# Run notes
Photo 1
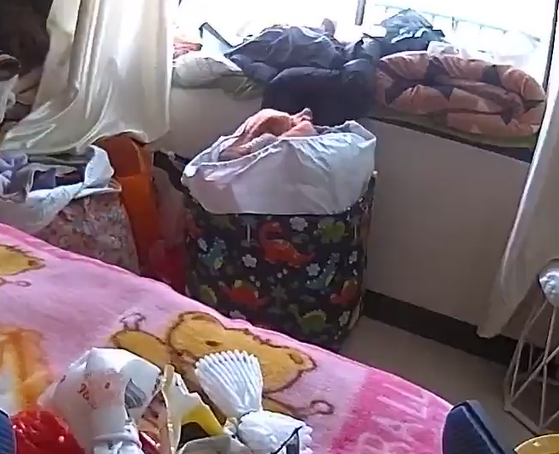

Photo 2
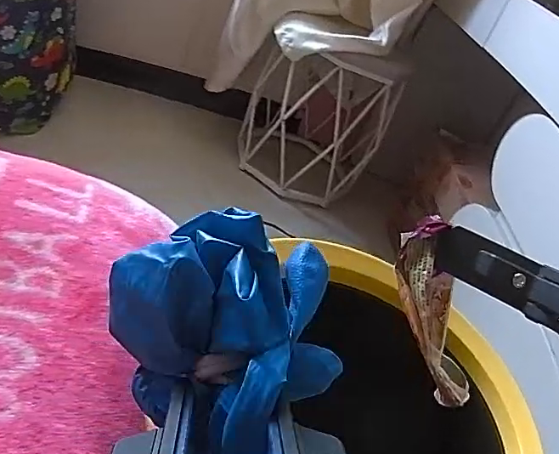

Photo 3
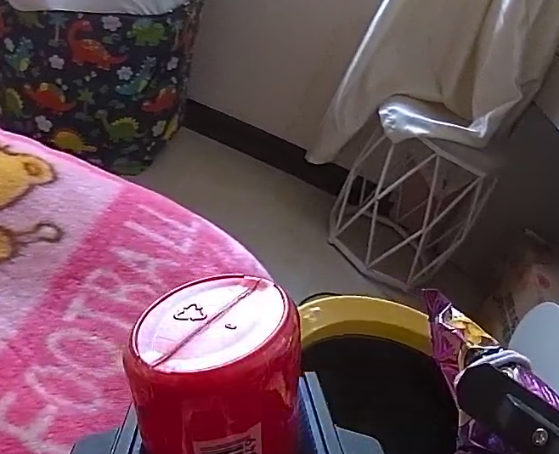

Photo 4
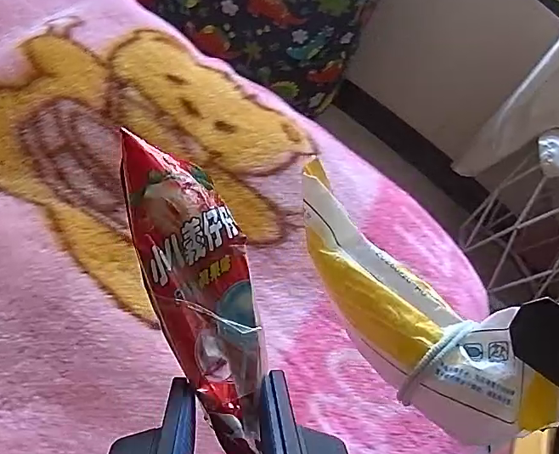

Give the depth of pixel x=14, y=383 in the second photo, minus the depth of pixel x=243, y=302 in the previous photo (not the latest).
0.14 m
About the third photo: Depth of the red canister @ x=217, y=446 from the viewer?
0.08 m
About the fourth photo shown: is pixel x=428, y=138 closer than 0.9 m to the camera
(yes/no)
no
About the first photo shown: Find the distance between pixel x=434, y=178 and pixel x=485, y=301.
0.42 m
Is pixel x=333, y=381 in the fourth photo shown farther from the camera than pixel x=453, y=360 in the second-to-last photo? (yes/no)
yes
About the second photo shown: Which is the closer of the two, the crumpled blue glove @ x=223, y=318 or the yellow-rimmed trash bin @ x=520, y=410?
the crumpled blue glove
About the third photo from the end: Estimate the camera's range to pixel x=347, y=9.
1.24 m
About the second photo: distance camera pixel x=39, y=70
1.10 m
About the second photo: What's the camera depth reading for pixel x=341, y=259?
0.38 m
